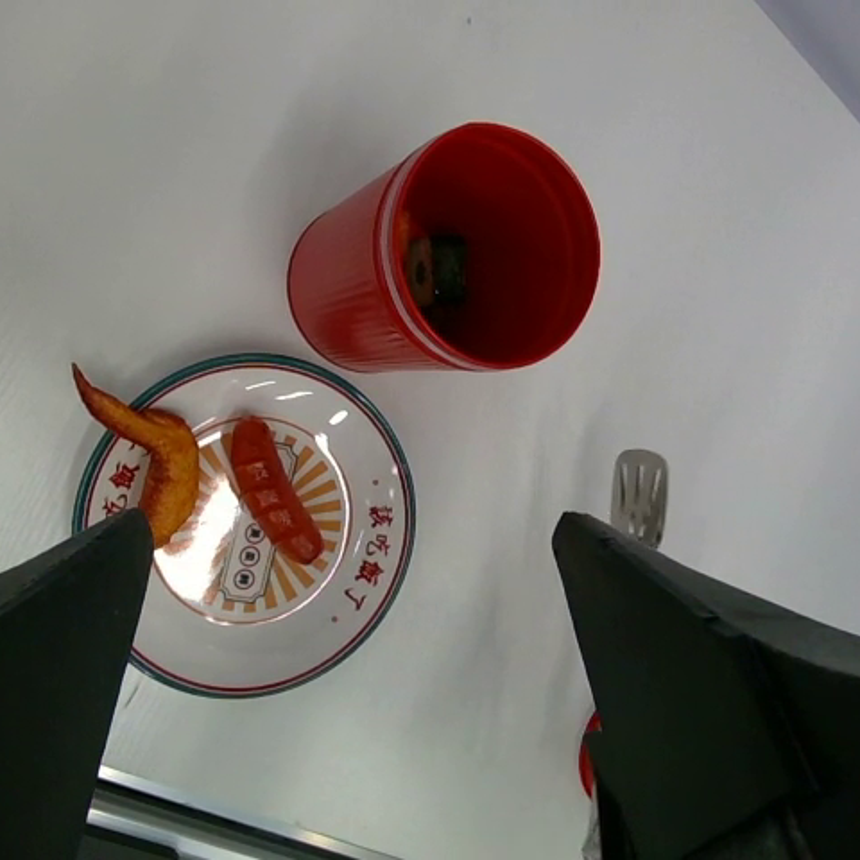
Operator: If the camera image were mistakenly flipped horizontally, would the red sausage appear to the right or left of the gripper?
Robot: right
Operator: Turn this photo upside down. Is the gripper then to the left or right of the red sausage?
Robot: left
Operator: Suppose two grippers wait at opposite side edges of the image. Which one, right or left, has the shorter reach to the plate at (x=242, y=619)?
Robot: left
